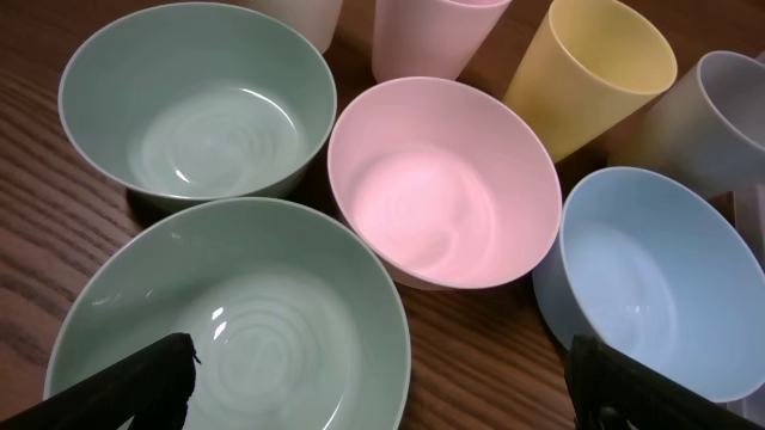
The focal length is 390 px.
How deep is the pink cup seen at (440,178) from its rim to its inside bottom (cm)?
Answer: 4.6 cm
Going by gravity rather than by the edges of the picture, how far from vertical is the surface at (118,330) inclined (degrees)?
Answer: 13°
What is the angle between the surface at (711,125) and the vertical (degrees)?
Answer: 4°
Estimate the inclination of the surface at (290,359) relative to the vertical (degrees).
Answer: 90°
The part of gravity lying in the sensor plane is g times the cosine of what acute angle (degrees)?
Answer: 61°
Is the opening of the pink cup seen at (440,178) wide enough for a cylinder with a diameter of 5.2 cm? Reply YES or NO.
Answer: YES
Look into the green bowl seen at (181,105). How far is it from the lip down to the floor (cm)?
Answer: 4.5 cm
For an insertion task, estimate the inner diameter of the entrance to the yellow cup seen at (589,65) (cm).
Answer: 6.6 cm
